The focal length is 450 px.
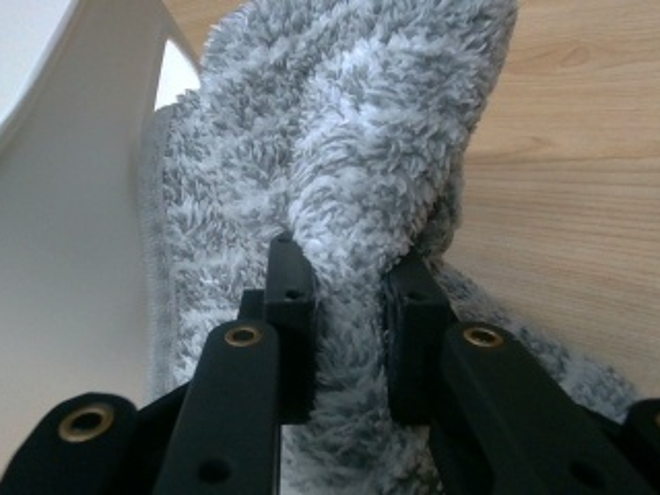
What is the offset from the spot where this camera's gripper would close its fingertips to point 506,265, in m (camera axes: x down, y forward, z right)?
(0.001, 0.076, 0.072)

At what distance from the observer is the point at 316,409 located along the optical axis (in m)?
0.085

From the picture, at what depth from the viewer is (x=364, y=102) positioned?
9.1 cm

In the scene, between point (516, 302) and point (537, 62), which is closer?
point (516, 302)

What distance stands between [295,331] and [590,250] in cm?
14.7

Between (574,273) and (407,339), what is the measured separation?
0.126m

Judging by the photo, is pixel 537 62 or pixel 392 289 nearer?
pixel 392 289

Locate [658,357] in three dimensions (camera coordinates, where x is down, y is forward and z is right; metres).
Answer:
(0.036, 0.153, 0.105)

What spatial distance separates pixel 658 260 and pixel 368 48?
14.1 centimetres

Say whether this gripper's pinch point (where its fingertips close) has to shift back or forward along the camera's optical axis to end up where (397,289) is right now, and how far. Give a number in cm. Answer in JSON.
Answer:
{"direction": "back", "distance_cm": 3.0}

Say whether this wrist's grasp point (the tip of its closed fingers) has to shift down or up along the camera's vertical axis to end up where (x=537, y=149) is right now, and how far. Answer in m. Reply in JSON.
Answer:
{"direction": "up", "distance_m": 0.052}

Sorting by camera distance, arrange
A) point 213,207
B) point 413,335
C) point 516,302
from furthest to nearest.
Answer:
point 516,302 > point 213,207 > point 413,335

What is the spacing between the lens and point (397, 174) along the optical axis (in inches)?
3.60

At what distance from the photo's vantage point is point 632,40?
229 mm

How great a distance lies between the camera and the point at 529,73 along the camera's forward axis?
0.243 meters

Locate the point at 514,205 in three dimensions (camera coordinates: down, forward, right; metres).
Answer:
(-0.018, 0.203, 0.080)

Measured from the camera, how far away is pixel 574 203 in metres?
0.193

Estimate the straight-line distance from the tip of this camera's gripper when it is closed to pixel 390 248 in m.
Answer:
0.026

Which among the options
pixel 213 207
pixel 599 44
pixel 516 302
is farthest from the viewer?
pixel 599 44

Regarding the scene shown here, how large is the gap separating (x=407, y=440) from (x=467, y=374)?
2.9 cm

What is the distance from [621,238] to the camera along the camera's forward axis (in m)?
0.178

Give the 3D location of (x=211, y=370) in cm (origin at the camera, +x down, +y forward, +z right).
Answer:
(1.8, 6.4, -1.7)

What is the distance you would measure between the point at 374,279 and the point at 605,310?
0.118 metres

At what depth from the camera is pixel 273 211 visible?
0.114 m

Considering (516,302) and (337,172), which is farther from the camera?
(516,302)

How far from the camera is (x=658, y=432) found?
5.9cm

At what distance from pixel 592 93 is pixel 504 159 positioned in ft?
0.170
